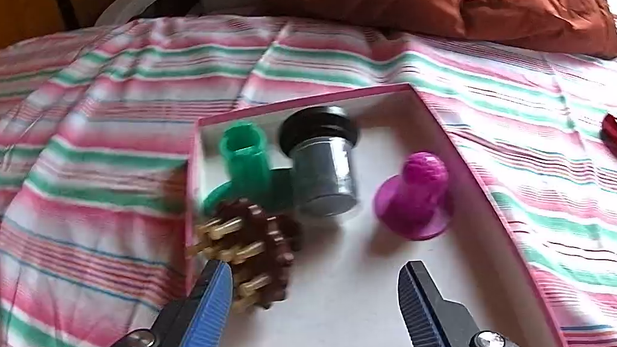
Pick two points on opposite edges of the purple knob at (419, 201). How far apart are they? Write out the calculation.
Actual size ≈ 5.6 cm
Opposite edges: (391, 231), (448, 170)
Size in the image = √((448 - 391)² + (231 - 170)²) = 83 px
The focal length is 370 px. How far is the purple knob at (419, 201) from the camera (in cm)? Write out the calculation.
Distance = focal length · actual size / size in the image = 370 · 5.6 / 83 = 25.0 cm
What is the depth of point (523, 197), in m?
0.263
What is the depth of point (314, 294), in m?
0.217
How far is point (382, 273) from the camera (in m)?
0.224
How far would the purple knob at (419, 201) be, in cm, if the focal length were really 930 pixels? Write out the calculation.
Distance = focal length · actual size / size in the image = 930 · 5.6 / 83 = 62.7 cm
